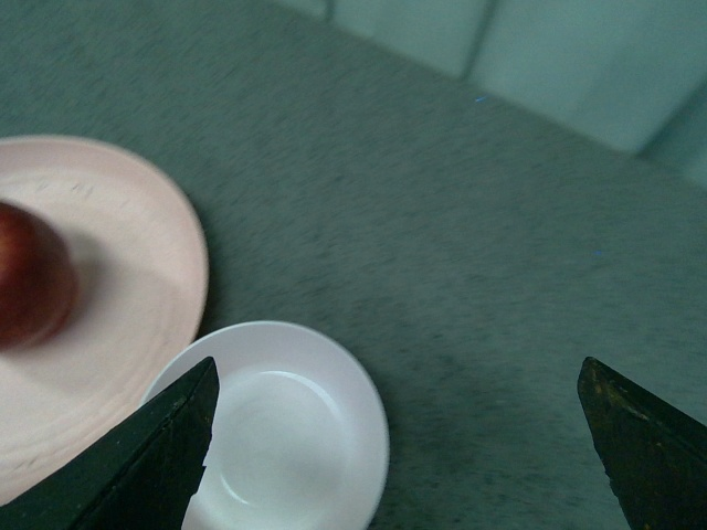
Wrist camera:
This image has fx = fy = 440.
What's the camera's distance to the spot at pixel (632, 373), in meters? 0.284 meters.
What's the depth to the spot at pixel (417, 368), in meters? 0.276 meters.
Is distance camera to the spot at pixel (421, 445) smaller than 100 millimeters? No.
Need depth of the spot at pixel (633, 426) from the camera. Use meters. 0.083 meters.
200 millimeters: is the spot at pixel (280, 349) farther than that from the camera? Yes.
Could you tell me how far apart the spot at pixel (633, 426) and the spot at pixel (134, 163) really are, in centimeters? 31.6 centimeters.
